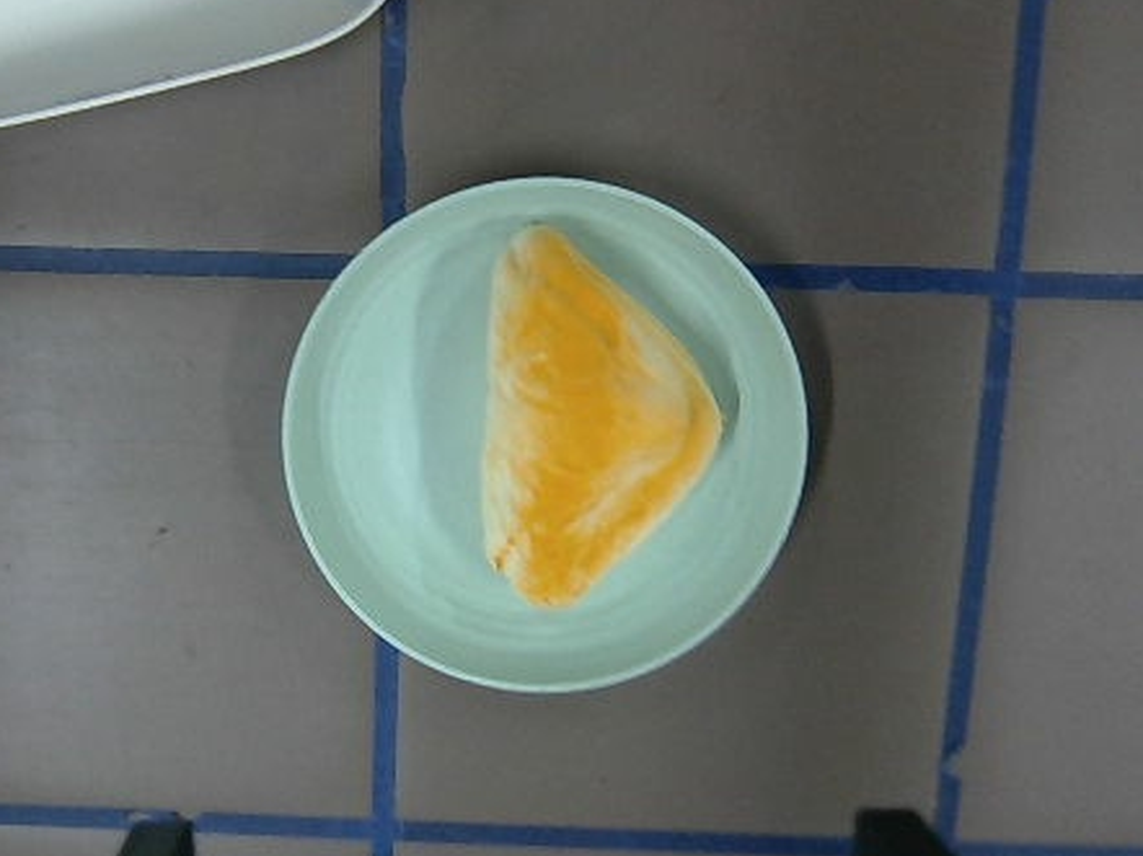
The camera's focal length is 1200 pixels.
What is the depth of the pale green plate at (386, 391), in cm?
46.0
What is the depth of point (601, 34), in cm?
45.2
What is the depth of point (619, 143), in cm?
45.9
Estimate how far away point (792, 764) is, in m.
0.504
